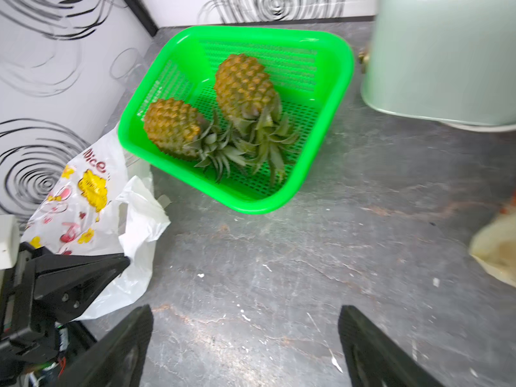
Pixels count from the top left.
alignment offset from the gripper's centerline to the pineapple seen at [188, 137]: Left 99 mm and up 3 mm.
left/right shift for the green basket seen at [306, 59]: Right 93 mm.
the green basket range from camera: 340 mm.
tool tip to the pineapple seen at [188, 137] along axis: 299 mm.
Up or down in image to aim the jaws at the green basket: Up.
